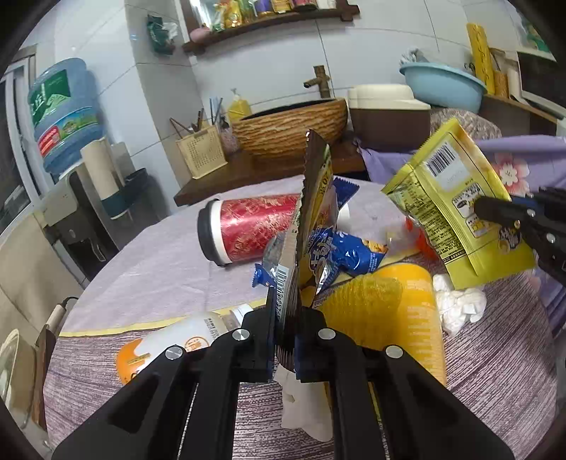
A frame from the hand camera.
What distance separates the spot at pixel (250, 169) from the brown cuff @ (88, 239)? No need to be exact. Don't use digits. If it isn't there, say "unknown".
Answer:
unknown
